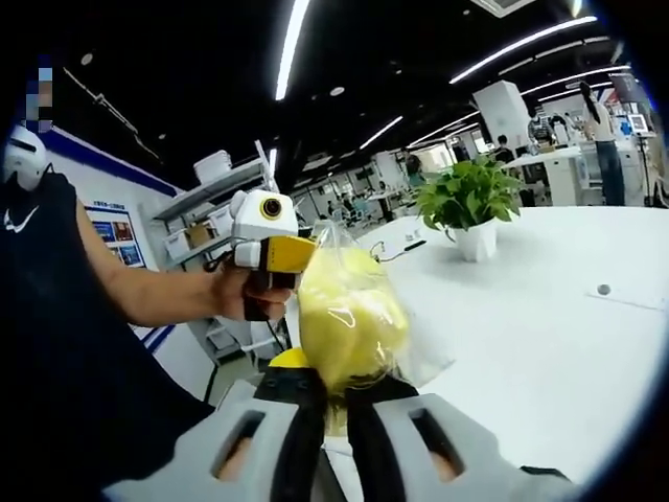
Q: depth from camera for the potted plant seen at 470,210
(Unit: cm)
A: 47.3
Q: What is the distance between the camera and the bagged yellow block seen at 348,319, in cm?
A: 7.7
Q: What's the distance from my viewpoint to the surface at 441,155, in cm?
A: 488.5
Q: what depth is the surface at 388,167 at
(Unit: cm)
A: 559.6
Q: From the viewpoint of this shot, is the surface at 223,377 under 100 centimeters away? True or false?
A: False.
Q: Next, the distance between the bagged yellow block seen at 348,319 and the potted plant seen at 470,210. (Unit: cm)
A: 53.1
